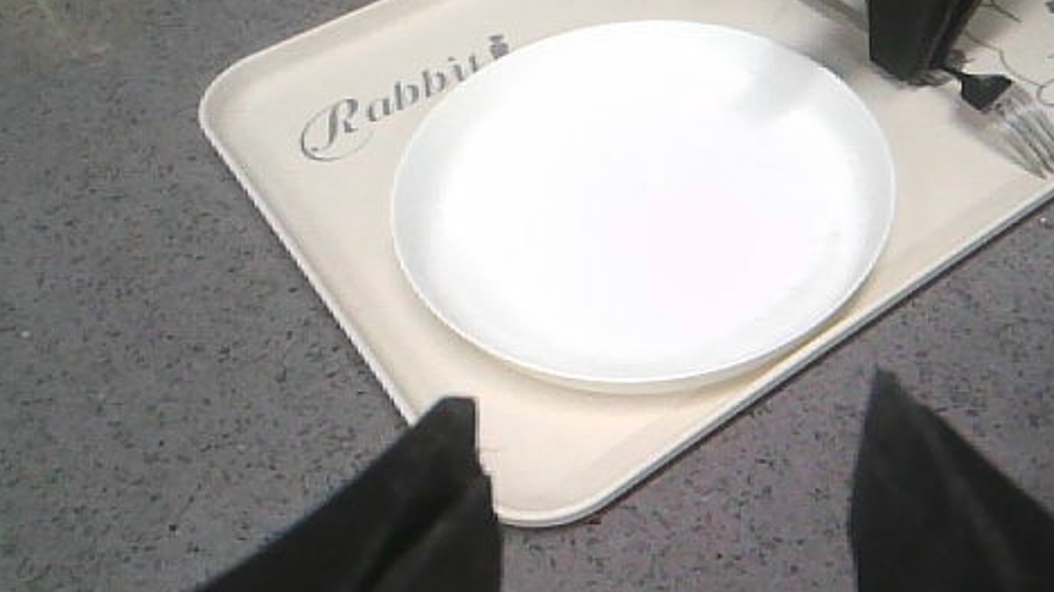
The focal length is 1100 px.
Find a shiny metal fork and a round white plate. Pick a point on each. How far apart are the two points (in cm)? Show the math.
Shiny metal fork: pixel (1014, 115), depth ≈ 42.8 cm
Round white plate: pixel (640, 203), depth ≈ 41.3 cm
Offset across the image ≈ 14.8 cm
Depth offset = 42.8 − 41.3 = 1.5 cm
Total distance = √(offset across the image² + depth offset²) = √(14.8² + 1.5²) = 14.9 cm
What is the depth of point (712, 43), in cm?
45.9
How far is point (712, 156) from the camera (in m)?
0.43
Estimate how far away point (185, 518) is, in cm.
33.9
